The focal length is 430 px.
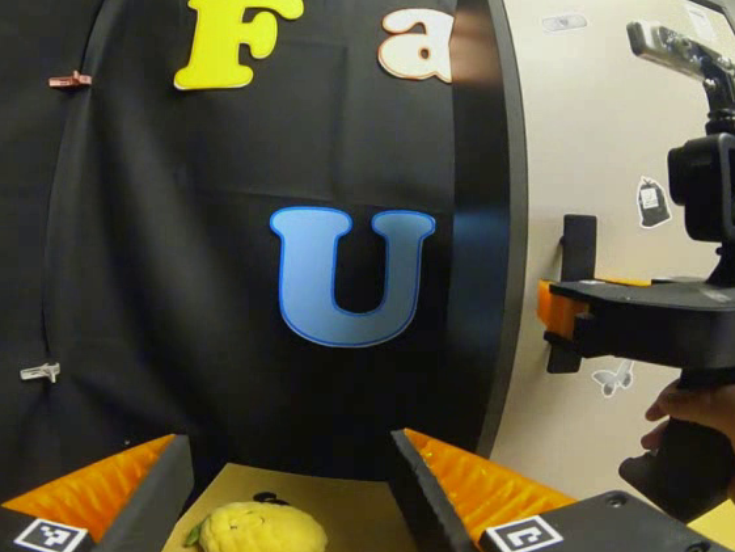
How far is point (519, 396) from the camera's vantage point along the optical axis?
1.133 feet

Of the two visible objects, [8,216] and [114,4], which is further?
[114,4]

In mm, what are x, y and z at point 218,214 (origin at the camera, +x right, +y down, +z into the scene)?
(-291, -136, 774)

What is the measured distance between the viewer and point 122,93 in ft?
2.376

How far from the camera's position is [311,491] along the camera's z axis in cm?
77.5

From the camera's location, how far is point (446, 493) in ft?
0.353

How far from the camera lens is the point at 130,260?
0.761 m

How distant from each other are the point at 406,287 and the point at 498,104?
0.495 m

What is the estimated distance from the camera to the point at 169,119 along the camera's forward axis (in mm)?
749

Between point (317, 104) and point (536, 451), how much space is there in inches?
30.23

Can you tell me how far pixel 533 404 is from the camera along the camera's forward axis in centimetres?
34.4

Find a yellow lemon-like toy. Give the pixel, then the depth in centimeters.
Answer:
(258, 540), 47.2 centimeters

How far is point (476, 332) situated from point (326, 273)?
1.345 ft

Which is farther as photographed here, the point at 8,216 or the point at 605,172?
the point at 8,216

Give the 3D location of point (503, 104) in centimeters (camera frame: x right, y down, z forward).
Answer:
(12.8, -16.7, 33.2)

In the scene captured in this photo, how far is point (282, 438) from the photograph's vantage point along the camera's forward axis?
82.8 centimetres

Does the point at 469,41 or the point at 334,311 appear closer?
the point at 469,41

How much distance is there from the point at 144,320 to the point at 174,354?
0.104 meters
